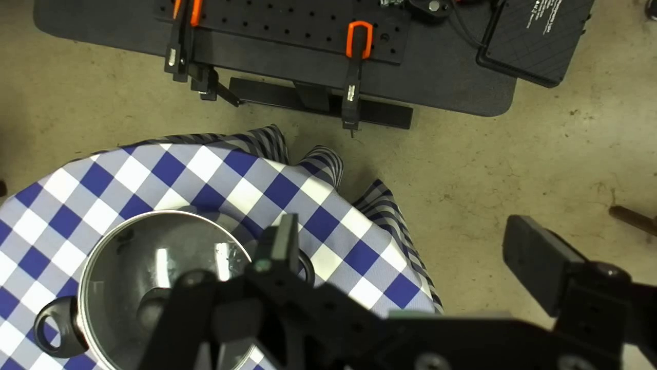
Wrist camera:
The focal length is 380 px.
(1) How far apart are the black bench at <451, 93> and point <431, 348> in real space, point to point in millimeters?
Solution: 427 mm
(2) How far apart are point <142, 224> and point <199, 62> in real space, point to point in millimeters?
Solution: 239 mm
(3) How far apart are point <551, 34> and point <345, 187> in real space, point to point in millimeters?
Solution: 916 mm
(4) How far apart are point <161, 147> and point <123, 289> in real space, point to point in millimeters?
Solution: 225 mm
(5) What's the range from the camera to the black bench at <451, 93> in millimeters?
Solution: 460 mm
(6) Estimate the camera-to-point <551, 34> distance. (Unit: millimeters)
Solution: 440 mm
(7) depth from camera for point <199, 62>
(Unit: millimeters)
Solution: 481 mm
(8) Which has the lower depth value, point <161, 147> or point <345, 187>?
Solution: Point <161, 147>
